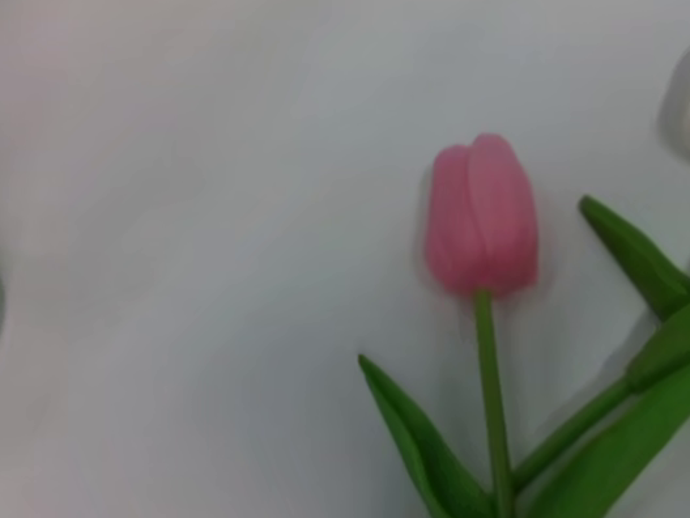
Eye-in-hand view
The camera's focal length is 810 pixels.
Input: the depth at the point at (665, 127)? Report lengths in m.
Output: 0.265
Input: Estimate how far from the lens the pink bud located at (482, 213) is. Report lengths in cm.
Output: 22.8
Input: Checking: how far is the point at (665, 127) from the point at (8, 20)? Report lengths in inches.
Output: 9.3
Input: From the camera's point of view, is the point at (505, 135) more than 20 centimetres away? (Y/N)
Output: Y.
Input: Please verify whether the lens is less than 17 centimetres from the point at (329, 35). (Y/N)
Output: N.
